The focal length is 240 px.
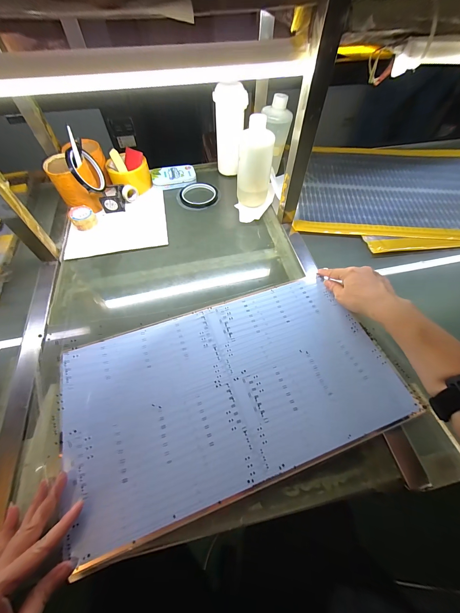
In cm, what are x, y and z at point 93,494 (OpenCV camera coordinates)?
(-16.5, 22.8, 29.1)

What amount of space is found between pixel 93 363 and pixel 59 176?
15.52 inches

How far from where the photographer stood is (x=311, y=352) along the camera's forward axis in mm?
379

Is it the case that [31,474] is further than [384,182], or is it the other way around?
[384,182]

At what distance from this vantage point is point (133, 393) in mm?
340

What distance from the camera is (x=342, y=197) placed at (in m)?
0.605

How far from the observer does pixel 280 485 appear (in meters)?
0.296

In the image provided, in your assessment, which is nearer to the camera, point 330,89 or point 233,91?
point 233,91

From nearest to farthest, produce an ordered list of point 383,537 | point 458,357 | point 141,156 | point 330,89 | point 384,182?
point 458,357
point 383,537
point 141,156
point 384,182
point 330,89

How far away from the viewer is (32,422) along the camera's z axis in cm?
33.5

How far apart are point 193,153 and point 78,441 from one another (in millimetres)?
1472

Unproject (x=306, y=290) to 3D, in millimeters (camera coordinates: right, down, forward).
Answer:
(142, -30, 445)

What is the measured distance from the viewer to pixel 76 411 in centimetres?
31.1

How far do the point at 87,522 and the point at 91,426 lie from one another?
0.332 feet

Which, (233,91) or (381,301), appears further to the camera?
(233,91)

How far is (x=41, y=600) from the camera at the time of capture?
0.232 metres

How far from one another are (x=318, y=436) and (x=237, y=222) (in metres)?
0.437

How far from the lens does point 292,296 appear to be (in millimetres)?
438

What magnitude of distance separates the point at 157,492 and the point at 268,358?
0.224 m

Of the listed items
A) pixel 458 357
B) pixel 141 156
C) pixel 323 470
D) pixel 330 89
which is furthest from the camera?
pixel 330 89

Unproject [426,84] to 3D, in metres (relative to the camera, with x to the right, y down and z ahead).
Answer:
(1.127, -1.275, 1.383)

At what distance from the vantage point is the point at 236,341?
1.288ft

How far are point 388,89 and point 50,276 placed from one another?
2087mm
